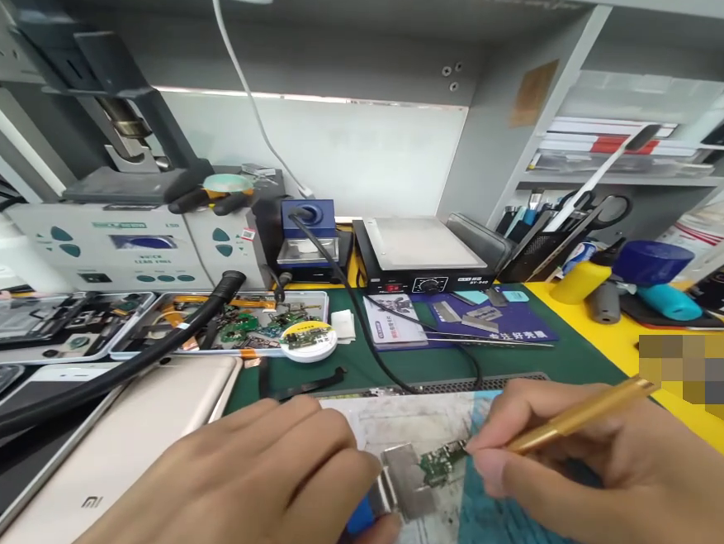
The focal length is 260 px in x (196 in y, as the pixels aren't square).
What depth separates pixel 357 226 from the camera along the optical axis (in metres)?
0.43

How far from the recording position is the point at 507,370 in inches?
9.14

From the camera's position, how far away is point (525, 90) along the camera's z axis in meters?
0.28

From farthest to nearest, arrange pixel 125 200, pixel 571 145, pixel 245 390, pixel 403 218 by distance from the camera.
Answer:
pixel 403 218, pixel 571 145, pixel 125 200, pixel 245 390

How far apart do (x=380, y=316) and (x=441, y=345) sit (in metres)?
0.07

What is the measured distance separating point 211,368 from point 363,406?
133 millimetres

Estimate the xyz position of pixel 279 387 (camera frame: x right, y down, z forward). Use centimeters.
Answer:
(-6.8, 12.6, 21.7)

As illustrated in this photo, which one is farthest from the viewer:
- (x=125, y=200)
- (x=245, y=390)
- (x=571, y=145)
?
(x=571, y=145)

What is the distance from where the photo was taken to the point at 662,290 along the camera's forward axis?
30.8 centimetres

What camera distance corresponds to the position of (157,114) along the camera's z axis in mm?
237

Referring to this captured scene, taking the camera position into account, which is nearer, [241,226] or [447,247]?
[241,226]

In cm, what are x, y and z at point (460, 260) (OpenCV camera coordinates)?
(11.9, -1.9, 31.6)

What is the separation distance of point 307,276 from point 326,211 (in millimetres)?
117

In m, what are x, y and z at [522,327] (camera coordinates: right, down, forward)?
(0.177, 0.081, 0.286)

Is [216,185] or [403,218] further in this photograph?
[403,218]

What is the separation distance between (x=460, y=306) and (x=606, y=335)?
15.7 cm

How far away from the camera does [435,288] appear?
0.31 metres

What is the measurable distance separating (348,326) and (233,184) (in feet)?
0.71

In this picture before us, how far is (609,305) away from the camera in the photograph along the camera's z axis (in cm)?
29.9

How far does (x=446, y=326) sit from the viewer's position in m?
0.28

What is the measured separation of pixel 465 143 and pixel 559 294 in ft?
1.07

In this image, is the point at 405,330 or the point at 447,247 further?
the point at 447,247

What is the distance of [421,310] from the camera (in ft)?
0.99
